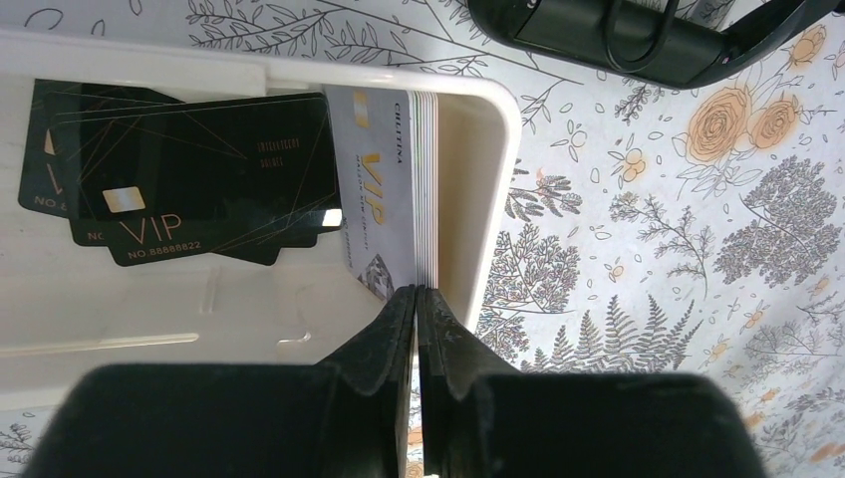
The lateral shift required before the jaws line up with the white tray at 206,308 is 78 mm left.
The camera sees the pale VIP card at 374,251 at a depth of 162 mm.
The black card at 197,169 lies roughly 91 mm from the fingertips.
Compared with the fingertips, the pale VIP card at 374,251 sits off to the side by 17 mm left.
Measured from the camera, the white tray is 156 mm away.
